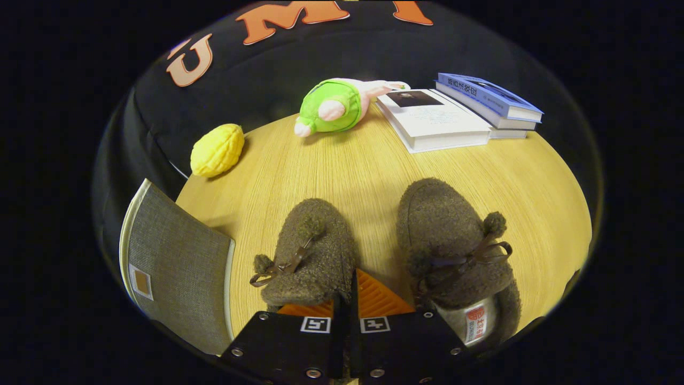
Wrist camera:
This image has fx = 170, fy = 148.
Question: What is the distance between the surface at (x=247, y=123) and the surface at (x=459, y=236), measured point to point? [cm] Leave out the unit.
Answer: 75.7

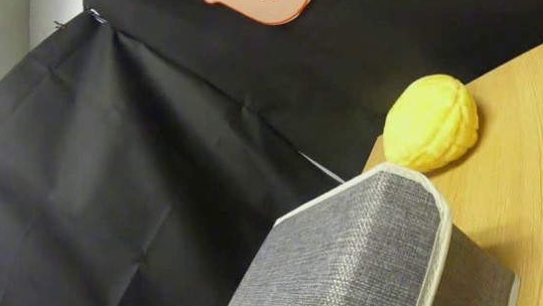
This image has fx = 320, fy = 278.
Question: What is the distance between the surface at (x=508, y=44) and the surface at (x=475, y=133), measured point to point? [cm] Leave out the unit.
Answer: 30.3

